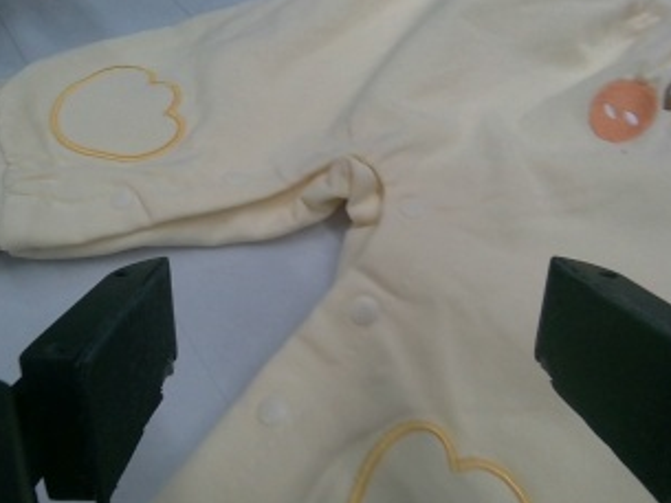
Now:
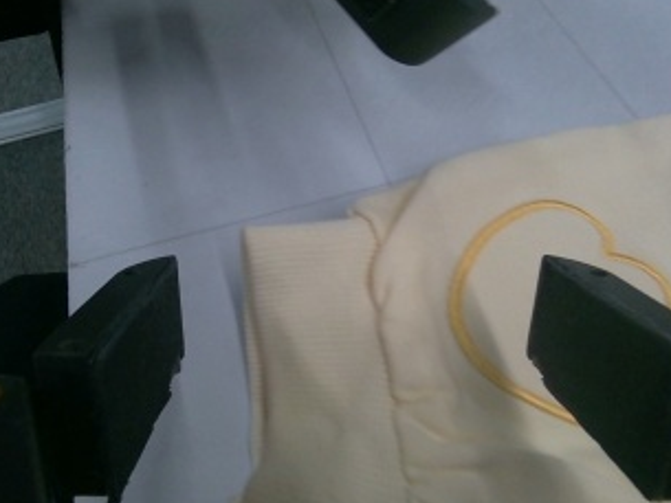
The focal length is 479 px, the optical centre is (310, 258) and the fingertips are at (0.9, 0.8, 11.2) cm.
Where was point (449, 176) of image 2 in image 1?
[42, 66]
